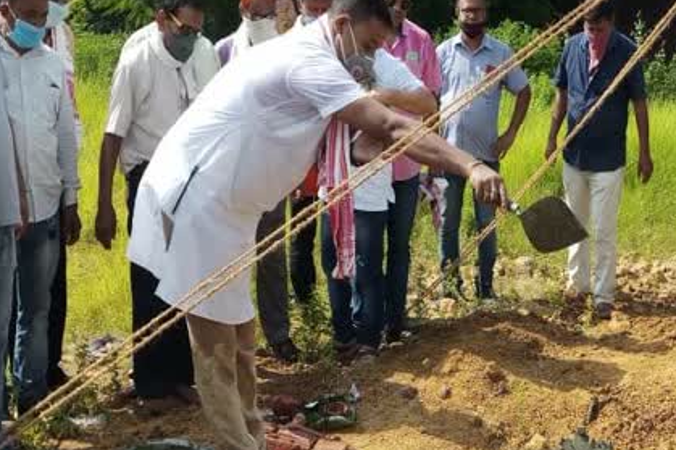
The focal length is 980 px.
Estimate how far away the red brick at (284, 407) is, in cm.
438.7
